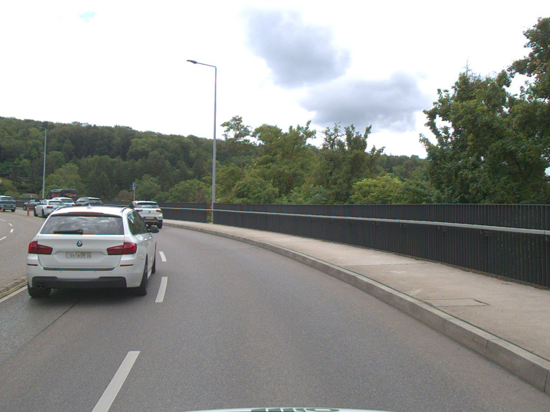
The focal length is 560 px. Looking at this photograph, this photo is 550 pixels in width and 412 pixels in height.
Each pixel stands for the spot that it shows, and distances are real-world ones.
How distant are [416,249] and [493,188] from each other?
3.33 m

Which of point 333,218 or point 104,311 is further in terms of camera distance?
point 333,218

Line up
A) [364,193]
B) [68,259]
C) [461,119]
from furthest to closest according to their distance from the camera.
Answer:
[364,193] → [461,119] → [68,259]

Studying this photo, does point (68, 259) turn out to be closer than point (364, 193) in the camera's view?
Yes

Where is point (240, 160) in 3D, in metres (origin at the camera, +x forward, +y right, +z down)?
(47.80, -2.96, -3.73)

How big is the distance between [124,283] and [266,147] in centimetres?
3994

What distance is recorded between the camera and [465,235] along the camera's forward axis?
38.5ft

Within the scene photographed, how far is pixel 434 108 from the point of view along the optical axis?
61.1 feet

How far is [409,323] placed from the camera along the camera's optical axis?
23.9 ft

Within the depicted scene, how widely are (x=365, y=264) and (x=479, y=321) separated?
606cm

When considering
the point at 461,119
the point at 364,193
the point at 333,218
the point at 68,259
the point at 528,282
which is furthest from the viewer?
the point at 364,193

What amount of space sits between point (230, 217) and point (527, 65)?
22761 mm

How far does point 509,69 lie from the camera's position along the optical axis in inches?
522

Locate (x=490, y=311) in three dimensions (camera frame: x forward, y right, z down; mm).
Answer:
(7027, 2707, 1264)

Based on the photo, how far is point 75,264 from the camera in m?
7.66

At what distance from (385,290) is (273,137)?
32271mm

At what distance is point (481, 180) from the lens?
15992 mm

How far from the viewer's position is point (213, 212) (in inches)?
1722

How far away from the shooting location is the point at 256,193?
122 feet

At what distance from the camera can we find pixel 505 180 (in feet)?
46.4

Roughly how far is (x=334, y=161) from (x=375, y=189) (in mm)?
6249

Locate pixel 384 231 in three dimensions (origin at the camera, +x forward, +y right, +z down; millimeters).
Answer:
(16107, 3177, 719)

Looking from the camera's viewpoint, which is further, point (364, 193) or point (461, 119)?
point (364, 193)
